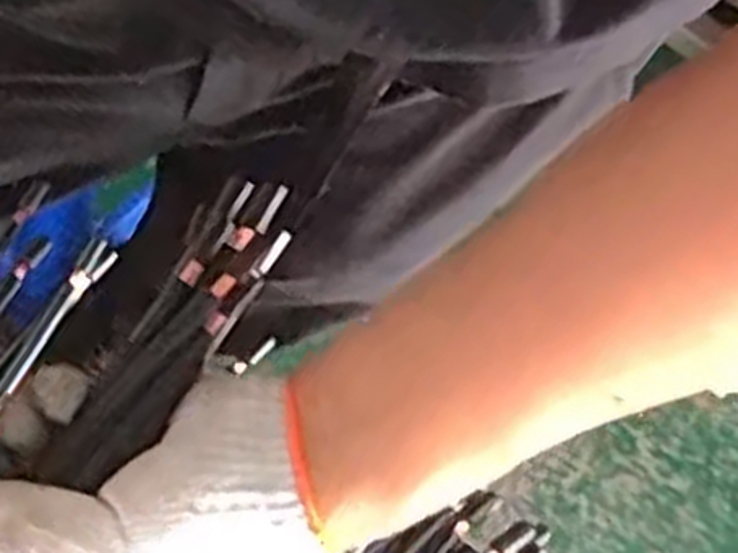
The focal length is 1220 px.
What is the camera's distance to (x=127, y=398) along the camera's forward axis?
450 millimetres

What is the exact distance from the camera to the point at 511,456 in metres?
0.426

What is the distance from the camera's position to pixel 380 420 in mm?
424

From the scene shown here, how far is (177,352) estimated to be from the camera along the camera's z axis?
45.5 cm

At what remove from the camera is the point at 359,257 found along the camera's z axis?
673 mm

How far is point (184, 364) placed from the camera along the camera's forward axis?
460 millimetres

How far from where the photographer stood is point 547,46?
498 mm

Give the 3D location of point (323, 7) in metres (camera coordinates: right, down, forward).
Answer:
(-0.018, -0.103, 0.475)

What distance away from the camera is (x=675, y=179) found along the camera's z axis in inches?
15.42

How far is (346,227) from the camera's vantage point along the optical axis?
651mm

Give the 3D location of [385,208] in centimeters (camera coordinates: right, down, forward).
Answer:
(0.5, -3.5, 63.2)

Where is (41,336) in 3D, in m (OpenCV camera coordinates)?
(-0.156, 0.030, 0.574)
